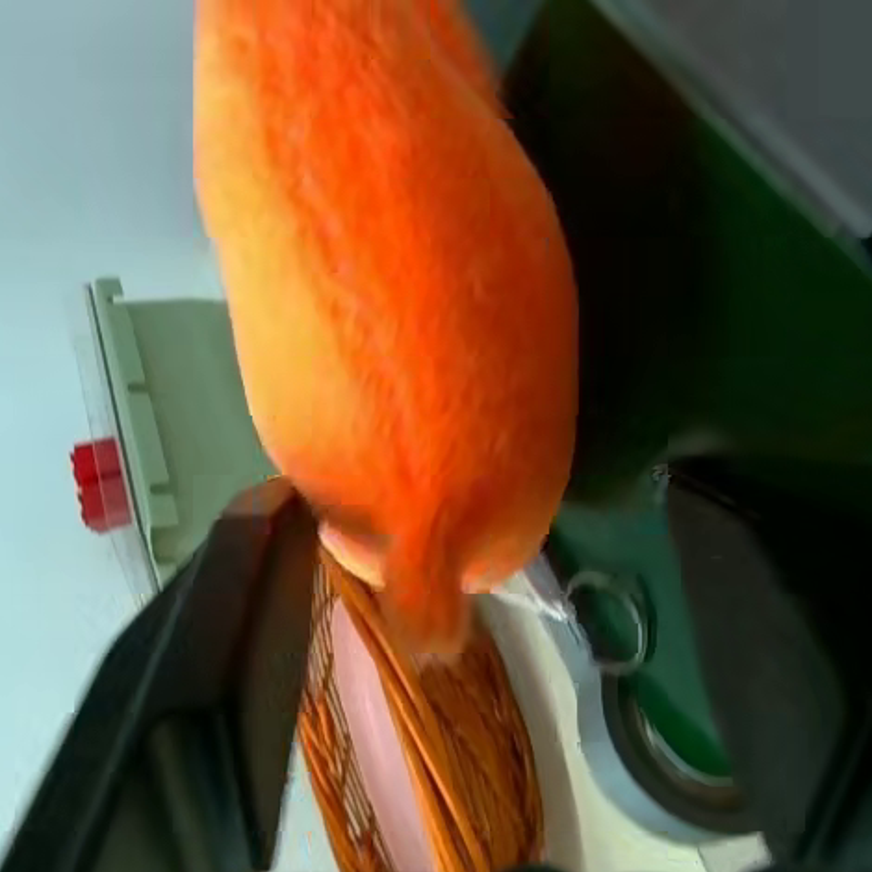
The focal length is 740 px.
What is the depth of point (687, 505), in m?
0.090
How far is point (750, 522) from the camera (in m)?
0.079
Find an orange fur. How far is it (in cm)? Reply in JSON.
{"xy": [379, 212], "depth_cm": 7.4}
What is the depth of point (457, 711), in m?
0.301
